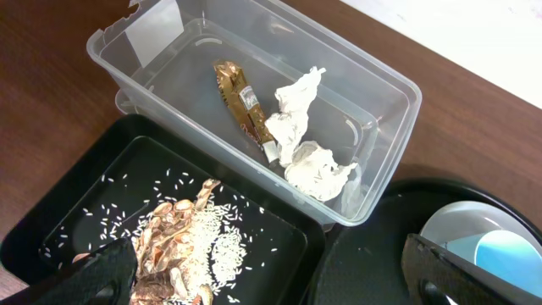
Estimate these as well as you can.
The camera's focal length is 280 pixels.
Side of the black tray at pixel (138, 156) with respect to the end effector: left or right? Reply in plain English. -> The black tray at pixel (138, 156) lies to the gripper's left.
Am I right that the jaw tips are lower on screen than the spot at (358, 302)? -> No.
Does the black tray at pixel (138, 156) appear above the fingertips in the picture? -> Yes.
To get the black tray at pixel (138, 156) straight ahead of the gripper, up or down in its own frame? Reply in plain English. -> To aim directly at the black tray at pixel (138, 156), the end effector must shift, in its own frame, down.
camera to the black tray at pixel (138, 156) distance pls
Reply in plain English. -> In this image, the depth of the black tray at pixel (138, 156) is roughly 13.1 inches.
